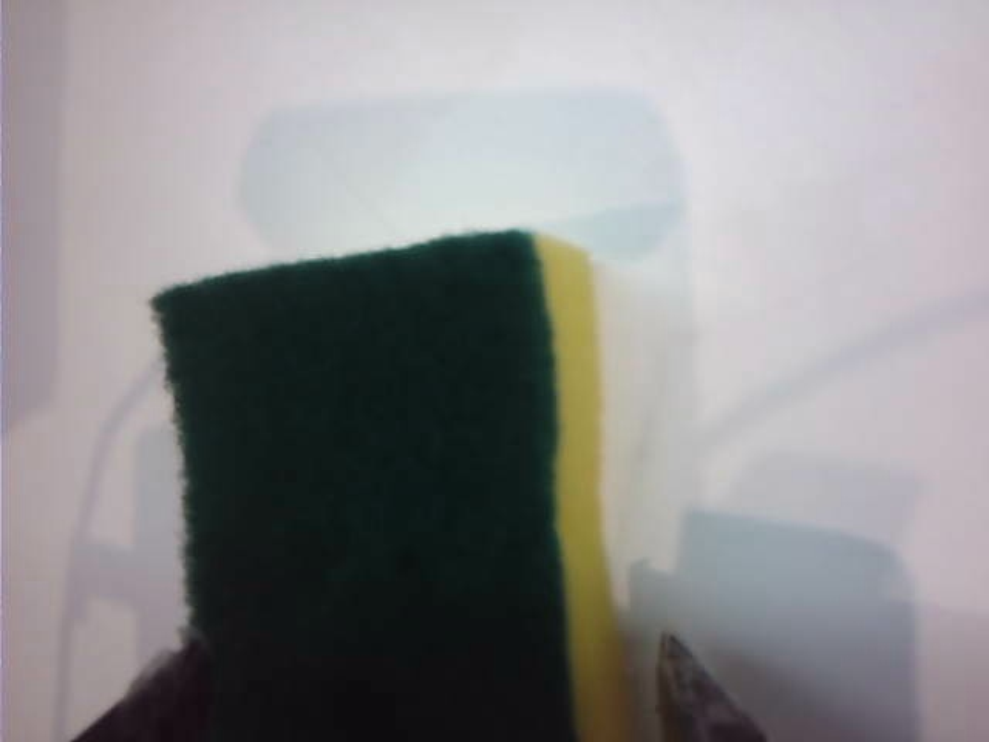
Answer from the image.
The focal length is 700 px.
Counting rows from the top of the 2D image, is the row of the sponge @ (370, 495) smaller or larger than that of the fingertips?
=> smaller
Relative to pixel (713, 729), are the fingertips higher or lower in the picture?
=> higher
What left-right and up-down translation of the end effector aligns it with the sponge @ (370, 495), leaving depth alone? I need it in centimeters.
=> 1.3 left / 0.4 up
